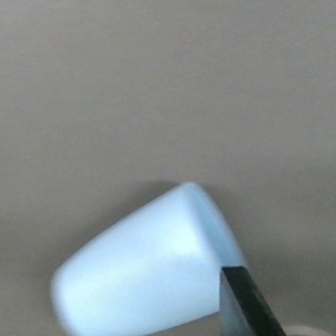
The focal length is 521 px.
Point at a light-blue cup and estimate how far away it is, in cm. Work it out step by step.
Location: (146, 281)
Opposite edges: (116, 224), (173, 326)
Size in the image = √((173 − 116)² + (326 − 224)²) = 117 px
Actual size ≈ 7.3 cm
Distance = focal length × actual size / size in the image = 521 × 7.3 / 117 = 32.5 cm
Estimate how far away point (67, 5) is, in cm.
36.1
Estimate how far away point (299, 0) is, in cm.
33.9
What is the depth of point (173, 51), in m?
0.353
